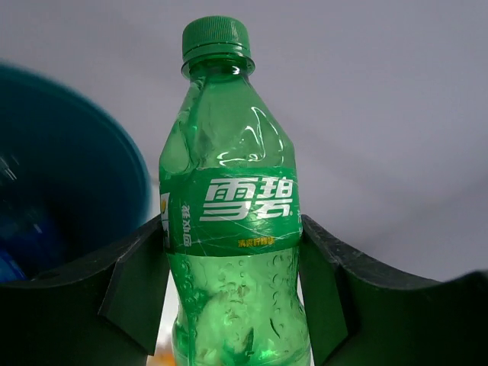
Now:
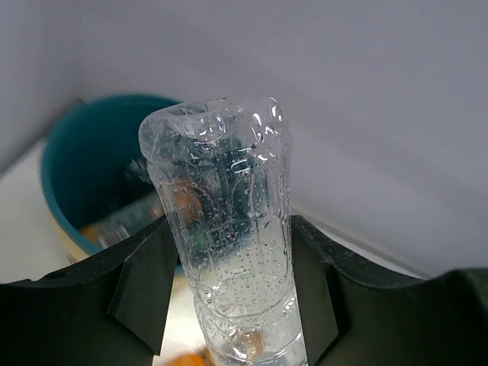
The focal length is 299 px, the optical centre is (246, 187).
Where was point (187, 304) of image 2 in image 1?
hidden
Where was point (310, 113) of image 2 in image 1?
hidden
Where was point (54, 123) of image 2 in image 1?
out of view
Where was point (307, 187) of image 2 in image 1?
hidden
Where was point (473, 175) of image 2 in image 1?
[371, 149]
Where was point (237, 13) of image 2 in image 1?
out of view
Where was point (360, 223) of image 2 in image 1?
hidden
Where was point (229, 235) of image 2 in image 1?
moved
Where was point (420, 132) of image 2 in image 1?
[325, 108]
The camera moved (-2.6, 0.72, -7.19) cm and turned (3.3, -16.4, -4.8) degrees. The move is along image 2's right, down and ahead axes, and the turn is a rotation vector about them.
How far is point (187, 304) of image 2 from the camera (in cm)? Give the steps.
Same point in image 1: hidden, so can't triangulate
Estimated depth ≈ 54.6 cm
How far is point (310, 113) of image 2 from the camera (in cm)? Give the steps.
Same point in image 1: hidden, so can't triangulate
Estimated depth ≈ 60.4 cm
